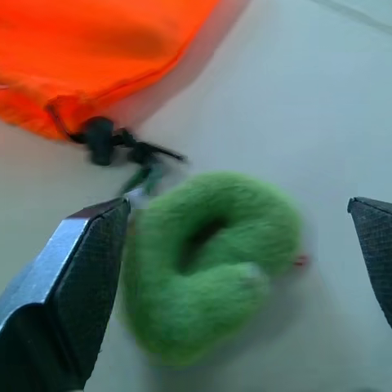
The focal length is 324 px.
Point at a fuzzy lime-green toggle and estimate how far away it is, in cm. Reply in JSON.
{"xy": [214, 277], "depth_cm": 9.3}
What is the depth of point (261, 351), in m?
0.099
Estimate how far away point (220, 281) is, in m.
0.092
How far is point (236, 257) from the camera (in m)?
0.101
